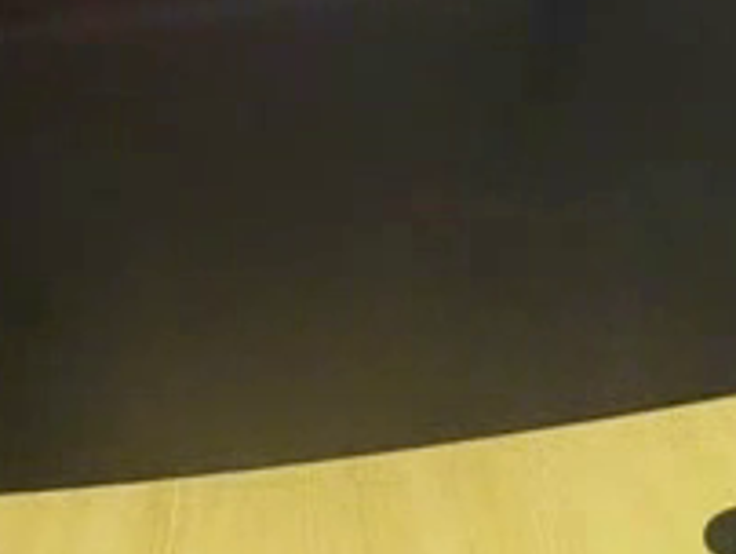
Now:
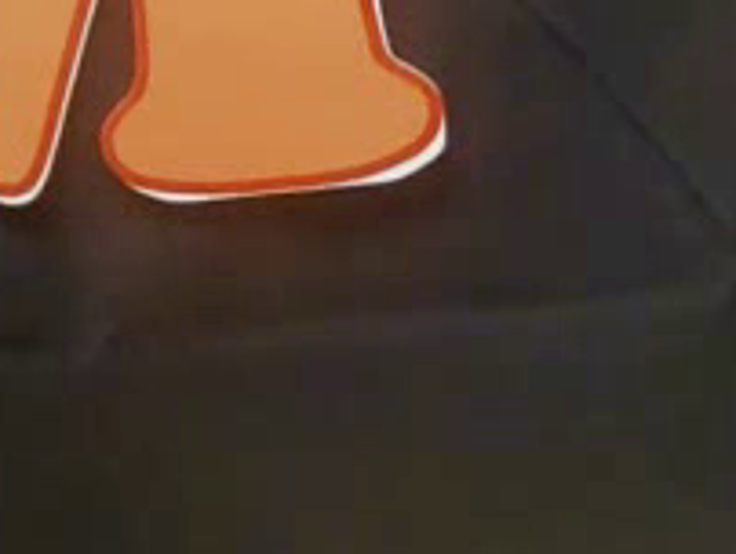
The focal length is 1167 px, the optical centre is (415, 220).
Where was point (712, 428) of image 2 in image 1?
[532, 129]
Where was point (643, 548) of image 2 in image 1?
[466, 262]
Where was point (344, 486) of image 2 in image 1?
[148, 199]
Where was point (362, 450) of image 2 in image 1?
[165, 158]
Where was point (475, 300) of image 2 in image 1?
out of view
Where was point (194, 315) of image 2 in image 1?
out of view
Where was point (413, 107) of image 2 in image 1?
out of view
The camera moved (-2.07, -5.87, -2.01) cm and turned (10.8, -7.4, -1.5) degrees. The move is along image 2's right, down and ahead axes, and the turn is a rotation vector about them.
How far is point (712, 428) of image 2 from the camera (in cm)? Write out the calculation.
Same point in image 1: (532, 129)
Lens distortion: too large to triangulate
Estimated depth ≈ 54.0 cm
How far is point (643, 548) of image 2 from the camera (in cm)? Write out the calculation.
Same point in image 1: (466, 262)
Lens distortion: too large to triangulate
Estimated depth ≈ 56.0 cm
